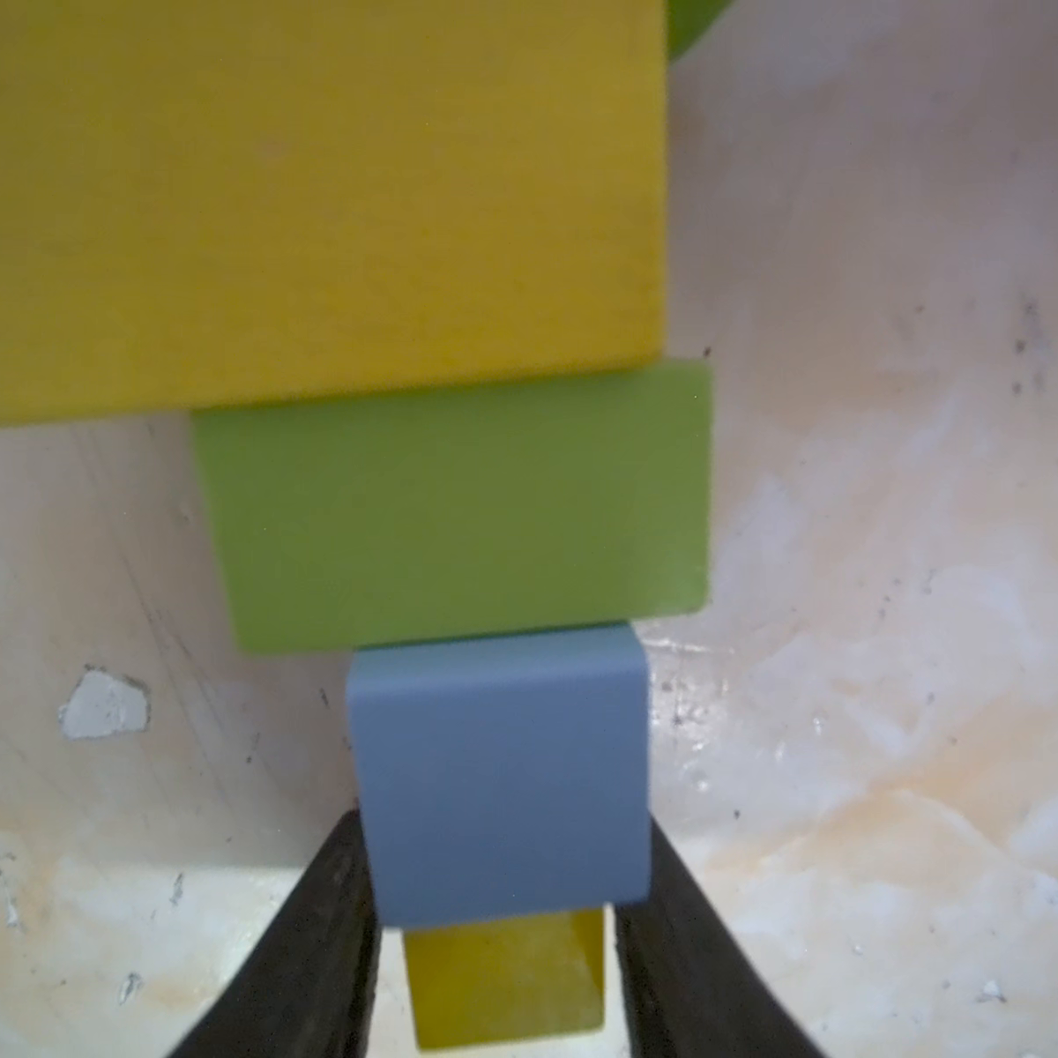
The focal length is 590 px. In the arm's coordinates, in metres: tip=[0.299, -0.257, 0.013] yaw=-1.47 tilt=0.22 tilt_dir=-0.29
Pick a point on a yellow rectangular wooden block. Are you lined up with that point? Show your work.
Yellow rectangular wooden block: pixel (505, 979)
Going straight down, the gripper lands at: (484, 841)
Offset right in the image ~ 0.001 m
Offset up in the image ~ 0.000 m
Image right, in the arm's axes = (cos(yaw), sin(yaw)) = (cos(-1.47), sin(-1.47)) = (0.101, -0.995)
Image up, in the arm's axes = (-sin(yaw), cos(yaw)) = (0.995, 0.101)
Move = offset right * image right + offset up * image up = 0.001 * (0.101, -0.995) + 0.000 * (0.995, 0.101) = (0.000, -0.001) m
Target = tip + move = (0.299, -0.257) + (0.000, -0.001) = (0.299, -0.258) m
Distance to move = sqrt(0.000**2 + (-0.001)**2) = 0.001 m
Lined up (within 0.02 m)? 0.001 < 0.02, so yes
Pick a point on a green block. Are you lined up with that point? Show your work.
Green block: pixel (481, 509)
Going straight down, the gripper lands at: (484, 841)
Offset right in the image ~ -0.002 m
Offset up in the image ~ 0.059 m
Image right, in the arm's axes = (cos(yaw), sin(yaw)) = (cos(-1.47), sin(-1.47)) = (0.101, -0.995)
Image up, in the arm's axes = (-sin(yaw), cos(yaw)) = (0.995, 0.101)
Move = offset right * image right + offset up * image up = -0.002 * (0.101, -0.995) + 0.059 * (0.995, 0.101) = (0.059, 0.008) m
Target = tip + move = (0.299, -0.257) + (0.059, 0.008) = (0.358, -0.249) m
Distance to move = sqrt(0.059**2 + 0.008**2) = 0.060 m
Lined up (within 0.02 m)? 0.060 >= 0.02, so no
